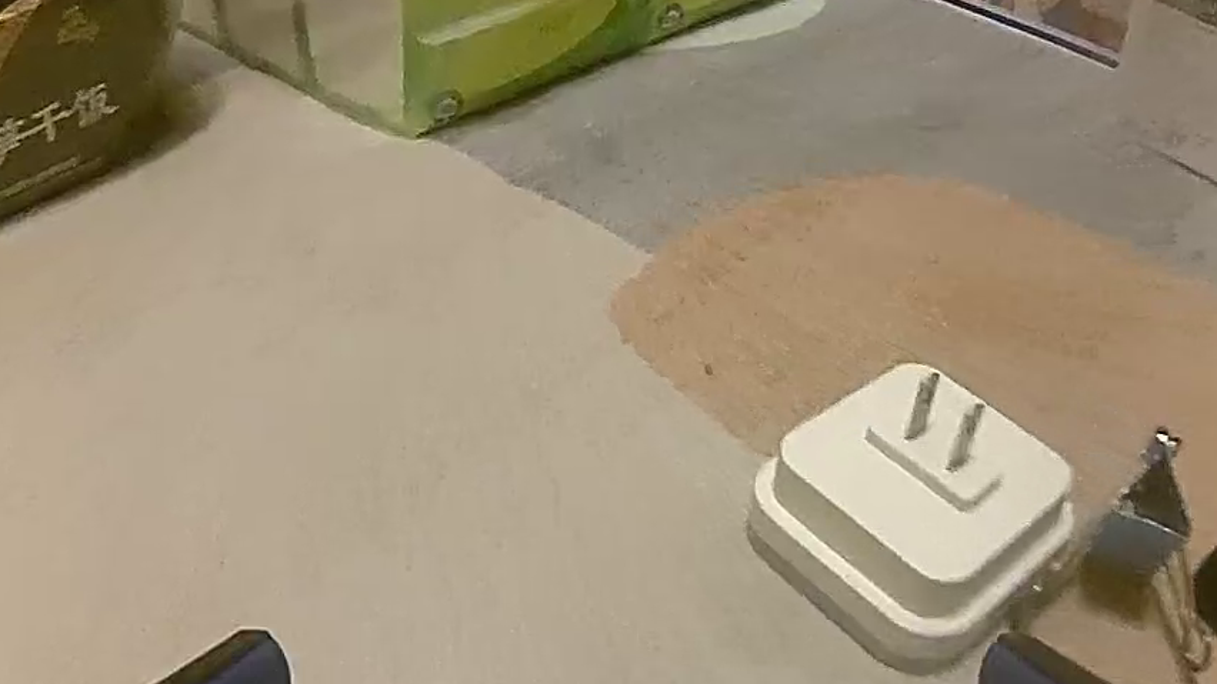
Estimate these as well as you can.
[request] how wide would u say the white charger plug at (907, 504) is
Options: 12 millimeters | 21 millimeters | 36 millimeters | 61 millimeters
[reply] 61 millimeters
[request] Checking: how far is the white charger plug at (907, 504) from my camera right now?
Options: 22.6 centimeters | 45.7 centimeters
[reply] 22.6 centimeters
